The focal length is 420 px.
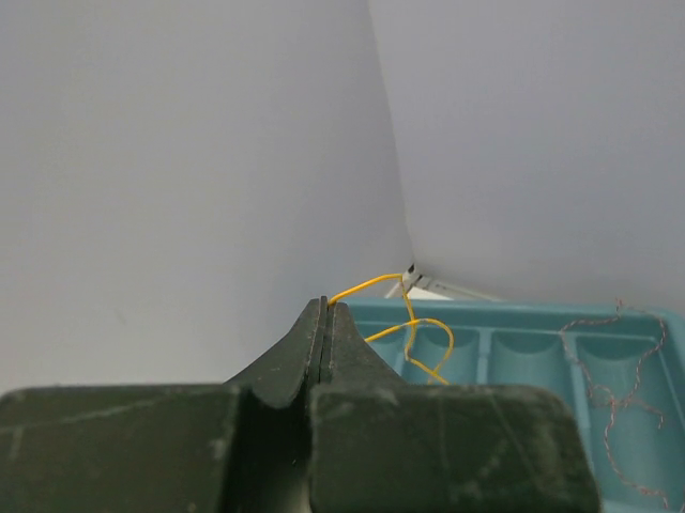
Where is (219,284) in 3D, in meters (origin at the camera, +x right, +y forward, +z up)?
(-0.165, 0.550, -0.029)

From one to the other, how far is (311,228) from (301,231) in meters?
0.02

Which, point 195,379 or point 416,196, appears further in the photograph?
point 416,196

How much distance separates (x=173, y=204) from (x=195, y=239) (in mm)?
52

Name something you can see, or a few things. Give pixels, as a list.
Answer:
- thin reddish twisted strand (610, 374)

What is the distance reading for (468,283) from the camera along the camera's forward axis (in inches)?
34.63

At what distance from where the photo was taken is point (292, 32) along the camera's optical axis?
1.753 feet

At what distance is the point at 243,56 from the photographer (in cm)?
48.9

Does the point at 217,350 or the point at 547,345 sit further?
the point at 547,345

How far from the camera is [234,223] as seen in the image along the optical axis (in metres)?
0.54

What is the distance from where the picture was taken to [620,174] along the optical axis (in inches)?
22.52

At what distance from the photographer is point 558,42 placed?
1.720 feet

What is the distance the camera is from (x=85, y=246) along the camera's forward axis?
1.341ft

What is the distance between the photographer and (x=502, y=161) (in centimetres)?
66.8

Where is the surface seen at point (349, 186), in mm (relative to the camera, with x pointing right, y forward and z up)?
(7, 706, 128)

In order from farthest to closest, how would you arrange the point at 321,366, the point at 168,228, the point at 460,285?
the point at 460,285 → the point at 168,228 → the point at 321,366

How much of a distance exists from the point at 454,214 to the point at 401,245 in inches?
5.67

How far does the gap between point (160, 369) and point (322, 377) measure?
0.50 meters
